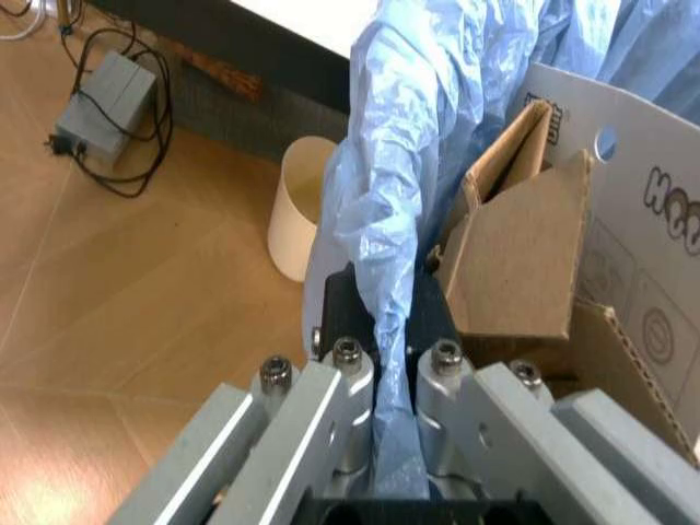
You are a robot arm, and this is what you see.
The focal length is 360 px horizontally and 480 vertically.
Work out which of pixel x=228, y=205 and pixel x=279, y=211 is closer to the camera.
A) pixel x=279, y=211
B) pixel x=228, y=205
A
Estimate how far from the lens pixel x=73, y=80 is.
A) 184.0 centimetres
B) 95.3 centimetres
B
Measure how far pixel x=94, y=103 and pixel x=228, y=205 are from each other.
A) 58.2 centimetres
B) 37.2 centimetres
B
Estimate the real-world distance between pixel x=44, y=93 and pixel x=279, y=211.
A) 16.6 centimetres
B) 65.6 centimetres
C) 41.4 centimetres
D) 26.2 centimetres
B
How far is pixel x=212, y=287 from where the picture was taken?
A) 177.4 centimetres
B) 90.9 centimetres
C) 46.5 centimetres
D) 346.5 centimetres
B
